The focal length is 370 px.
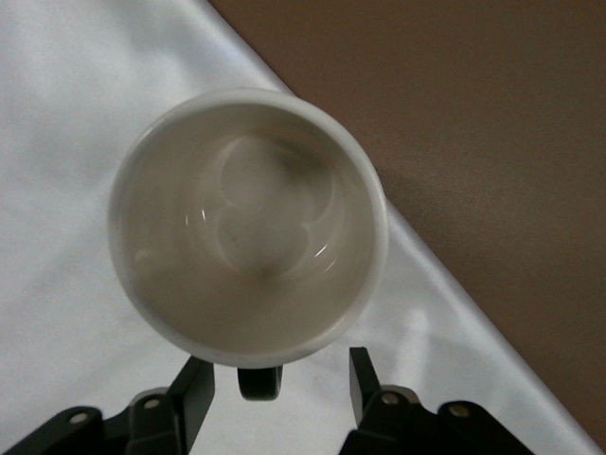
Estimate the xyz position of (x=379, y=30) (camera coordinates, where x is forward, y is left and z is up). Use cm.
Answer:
(19.2, -3.9, 10.4)

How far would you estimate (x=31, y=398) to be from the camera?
21.5 cm

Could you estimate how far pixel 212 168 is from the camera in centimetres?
19.1

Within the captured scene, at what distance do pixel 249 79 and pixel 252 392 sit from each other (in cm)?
15.2

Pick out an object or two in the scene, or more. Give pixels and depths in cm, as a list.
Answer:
- mug (247, 222): 20.2 cm

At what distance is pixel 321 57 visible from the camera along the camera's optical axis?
0.193 m

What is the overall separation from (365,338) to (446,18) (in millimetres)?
180

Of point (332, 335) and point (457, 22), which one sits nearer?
point (332, 335)

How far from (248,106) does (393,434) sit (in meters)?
0.118

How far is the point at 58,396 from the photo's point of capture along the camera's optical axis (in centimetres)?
21.5

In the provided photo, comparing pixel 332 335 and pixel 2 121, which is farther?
pixel 2 121

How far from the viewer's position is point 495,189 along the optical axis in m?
0.204

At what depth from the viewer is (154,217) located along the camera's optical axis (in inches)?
5.97

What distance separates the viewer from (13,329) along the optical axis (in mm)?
210

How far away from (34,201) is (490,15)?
0.872 feet

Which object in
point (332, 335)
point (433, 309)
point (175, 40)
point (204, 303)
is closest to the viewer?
point (332, 335)

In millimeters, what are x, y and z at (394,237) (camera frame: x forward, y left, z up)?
(202, -49, -5)

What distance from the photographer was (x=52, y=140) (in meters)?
0.195
